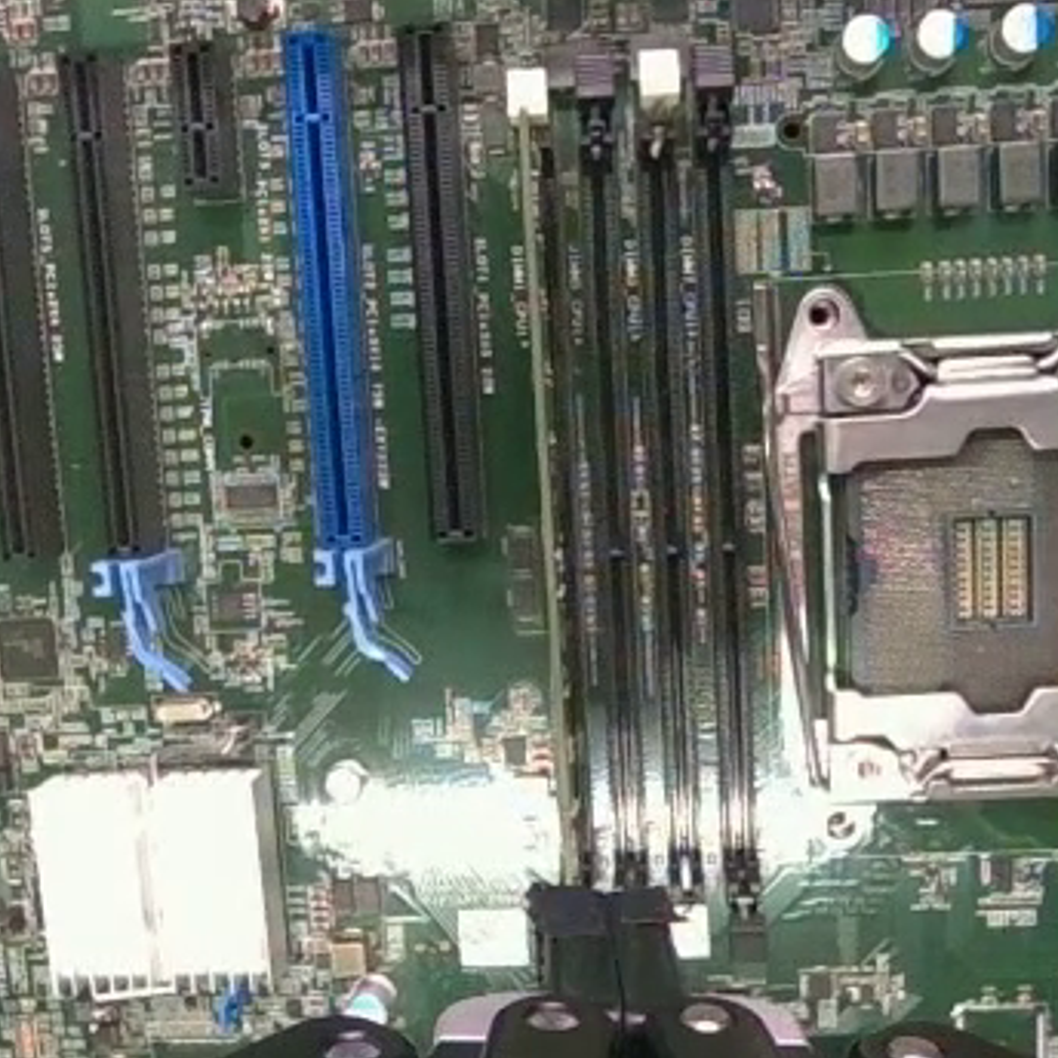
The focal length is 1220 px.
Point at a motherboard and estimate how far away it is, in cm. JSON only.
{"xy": [751, 364], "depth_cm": 21.9}
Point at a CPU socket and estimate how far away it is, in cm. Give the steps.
Pixel: (1004, 619)
Opposite edges: (985, 339), (1022, 795)
Apparent span = sqrt((1022 - 985)^2 + (795 - 339)^2) = 457 px
Actual span: about 8.3 cm
Depth = focal length * actual span / apparent span = 1220 * 8.3 / 457 = 22.2 cm
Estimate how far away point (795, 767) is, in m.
0.227
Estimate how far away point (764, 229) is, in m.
0.216
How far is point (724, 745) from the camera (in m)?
0.227
